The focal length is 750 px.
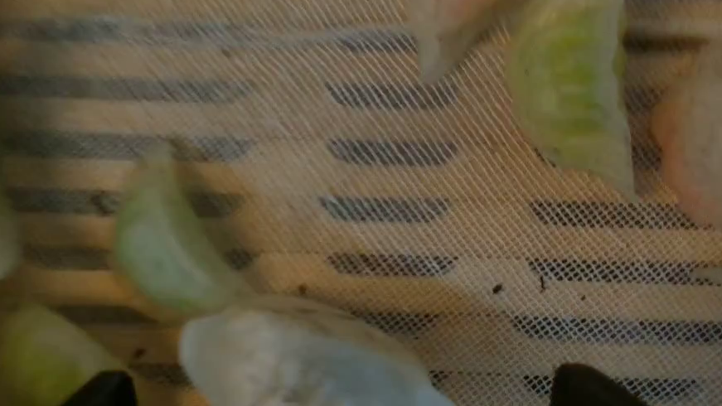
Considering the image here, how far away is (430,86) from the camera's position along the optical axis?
0.187 metres

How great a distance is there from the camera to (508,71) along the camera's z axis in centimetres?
18.4

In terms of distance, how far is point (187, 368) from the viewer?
163mm

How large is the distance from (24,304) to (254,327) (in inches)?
2.32

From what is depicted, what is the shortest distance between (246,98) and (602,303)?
10.0cm

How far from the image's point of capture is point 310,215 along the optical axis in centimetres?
18.4

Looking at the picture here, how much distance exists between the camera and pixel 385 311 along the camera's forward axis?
0.185m

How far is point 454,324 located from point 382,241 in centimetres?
2.7

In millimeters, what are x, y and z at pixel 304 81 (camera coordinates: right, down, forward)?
(-14, -30, 186)

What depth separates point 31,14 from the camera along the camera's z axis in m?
0.182

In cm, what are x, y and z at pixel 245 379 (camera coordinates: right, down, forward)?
(-2.5, 3.8, 16.0)

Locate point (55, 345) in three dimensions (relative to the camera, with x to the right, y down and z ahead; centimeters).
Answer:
(-6.8, 3.2, 16.2)

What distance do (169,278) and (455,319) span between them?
0.230 feet

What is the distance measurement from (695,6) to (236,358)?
0.137 meters

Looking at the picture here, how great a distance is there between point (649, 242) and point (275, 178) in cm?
9.1

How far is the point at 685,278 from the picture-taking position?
18.7cm

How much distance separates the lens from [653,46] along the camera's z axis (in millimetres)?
192

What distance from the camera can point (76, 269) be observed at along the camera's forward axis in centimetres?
18.0
